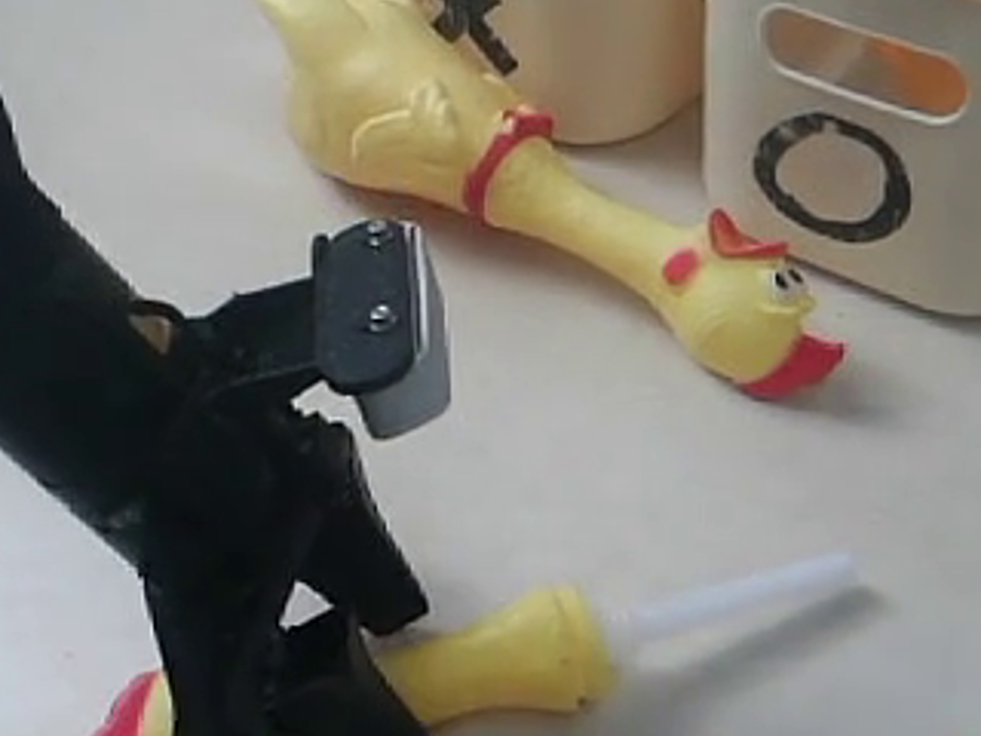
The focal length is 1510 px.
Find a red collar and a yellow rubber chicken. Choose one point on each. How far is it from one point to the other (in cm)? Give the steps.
Red collar: at (522, 121), depth ≈ 60.9 cm
Yellow rubber chicken: at (390, 111), depth ≈ 61.1 cm
Gap across the image ≈ 5.3 cm
Depth gap = 61.1 - 60.9 = 0.2 cm
Total distance = √(gap across the image² + depth gap²) = √(5.3² + 0.2²) = 5.3 cm
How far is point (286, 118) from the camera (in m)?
0.661
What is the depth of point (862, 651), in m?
0.501
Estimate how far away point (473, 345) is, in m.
0.611
